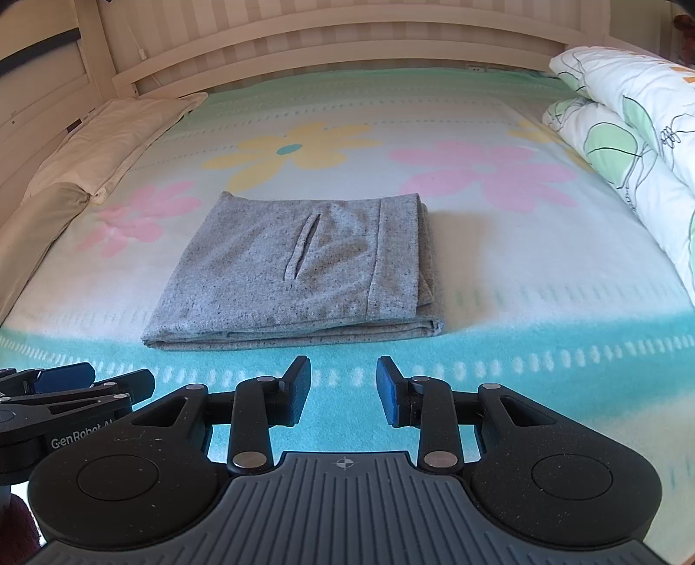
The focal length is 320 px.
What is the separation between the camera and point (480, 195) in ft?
1.337

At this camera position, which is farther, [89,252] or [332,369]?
[89,252]

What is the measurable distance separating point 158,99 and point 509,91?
4.340 feet

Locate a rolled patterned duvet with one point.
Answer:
(630, 144)

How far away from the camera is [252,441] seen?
0.066 meters

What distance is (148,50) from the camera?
915 mm

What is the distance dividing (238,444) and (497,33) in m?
1.394

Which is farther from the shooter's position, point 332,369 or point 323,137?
point 323,137

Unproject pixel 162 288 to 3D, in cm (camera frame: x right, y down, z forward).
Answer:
(-24.2, -1.3, 37.5)

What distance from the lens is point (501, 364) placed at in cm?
25.0

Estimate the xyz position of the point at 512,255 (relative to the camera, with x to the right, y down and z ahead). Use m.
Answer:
(0.177, -0.047, 0.327)

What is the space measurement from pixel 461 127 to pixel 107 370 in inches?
27.65

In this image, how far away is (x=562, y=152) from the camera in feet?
1.533

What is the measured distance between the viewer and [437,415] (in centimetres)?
7.6

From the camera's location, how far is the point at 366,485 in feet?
0.177

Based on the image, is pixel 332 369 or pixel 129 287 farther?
pixel 129 287

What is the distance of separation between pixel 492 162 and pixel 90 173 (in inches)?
38.54

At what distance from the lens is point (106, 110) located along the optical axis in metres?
0.922
